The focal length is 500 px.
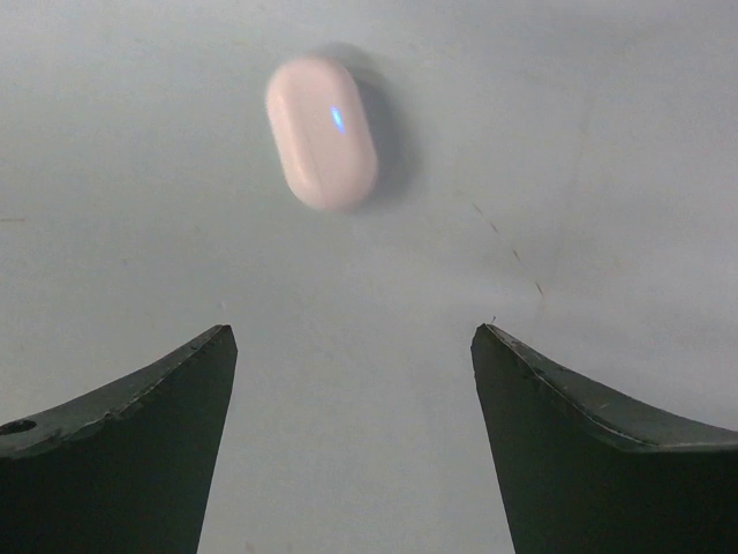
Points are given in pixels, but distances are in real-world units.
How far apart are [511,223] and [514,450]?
0.133 metres

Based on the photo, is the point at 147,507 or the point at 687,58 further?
the point at 687,58

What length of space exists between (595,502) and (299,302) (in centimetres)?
16.1

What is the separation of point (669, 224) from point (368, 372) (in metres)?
0.153

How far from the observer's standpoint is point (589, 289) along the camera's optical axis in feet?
0.745

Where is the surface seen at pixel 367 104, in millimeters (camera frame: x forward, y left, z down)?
(223, 1, -78)

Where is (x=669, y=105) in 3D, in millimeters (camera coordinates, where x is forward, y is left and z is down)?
(230, -138, -79)

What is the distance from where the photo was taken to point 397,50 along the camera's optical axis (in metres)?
0.225

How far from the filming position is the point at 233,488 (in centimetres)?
21.9

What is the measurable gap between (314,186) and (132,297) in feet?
0.319

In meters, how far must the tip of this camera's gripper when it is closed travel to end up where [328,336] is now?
0.074

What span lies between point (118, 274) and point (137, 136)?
0.204 feet

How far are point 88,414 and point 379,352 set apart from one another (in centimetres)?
15.2

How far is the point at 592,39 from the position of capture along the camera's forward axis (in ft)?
0.751

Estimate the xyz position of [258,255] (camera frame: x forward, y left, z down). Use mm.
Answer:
(221, 49, -9)

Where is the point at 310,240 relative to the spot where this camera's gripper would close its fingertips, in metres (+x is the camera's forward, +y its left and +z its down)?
(0.072, 0.021, -0.034)

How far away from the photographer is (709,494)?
53mm

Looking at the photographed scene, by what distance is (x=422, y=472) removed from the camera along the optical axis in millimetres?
222

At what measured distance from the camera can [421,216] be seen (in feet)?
0.735

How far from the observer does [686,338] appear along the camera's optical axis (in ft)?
0.751

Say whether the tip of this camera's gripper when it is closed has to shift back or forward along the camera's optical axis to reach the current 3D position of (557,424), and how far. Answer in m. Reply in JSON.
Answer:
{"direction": "back", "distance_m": 0.059}

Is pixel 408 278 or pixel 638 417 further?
pixel 408 278

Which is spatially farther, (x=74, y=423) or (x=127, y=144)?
(x=127, y=144)

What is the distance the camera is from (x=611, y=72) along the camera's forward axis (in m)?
0.229

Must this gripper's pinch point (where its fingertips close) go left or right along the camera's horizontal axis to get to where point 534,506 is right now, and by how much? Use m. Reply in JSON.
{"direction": "right", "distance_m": 0.038}
